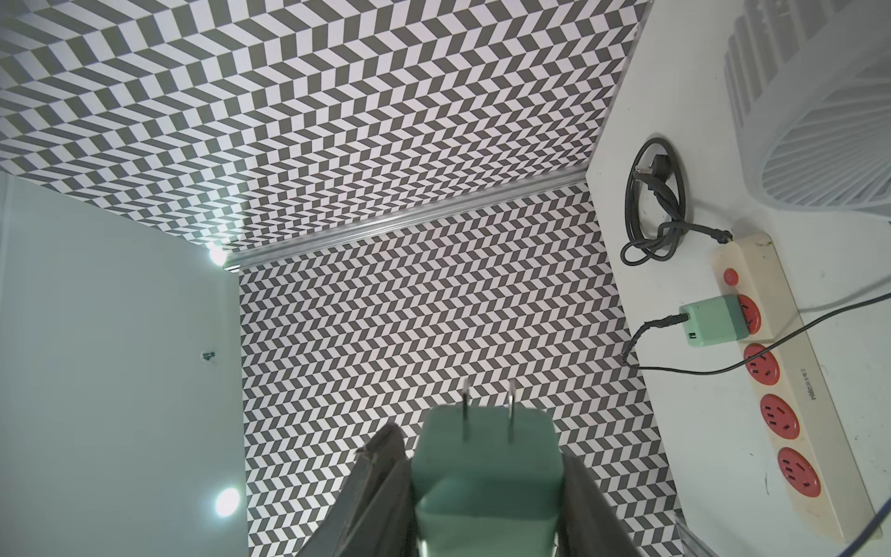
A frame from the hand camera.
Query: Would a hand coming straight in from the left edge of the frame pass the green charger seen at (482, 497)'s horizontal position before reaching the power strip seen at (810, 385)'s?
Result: yes
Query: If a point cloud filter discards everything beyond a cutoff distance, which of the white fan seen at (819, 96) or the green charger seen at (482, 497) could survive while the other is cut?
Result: the green charger
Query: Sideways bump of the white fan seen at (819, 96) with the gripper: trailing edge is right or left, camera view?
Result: left
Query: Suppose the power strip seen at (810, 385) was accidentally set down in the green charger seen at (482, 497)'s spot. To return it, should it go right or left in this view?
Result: right
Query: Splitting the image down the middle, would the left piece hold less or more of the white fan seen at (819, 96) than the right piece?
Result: less
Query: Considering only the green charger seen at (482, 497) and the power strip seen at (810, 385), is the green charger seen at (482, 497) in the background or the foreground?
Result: the foreground
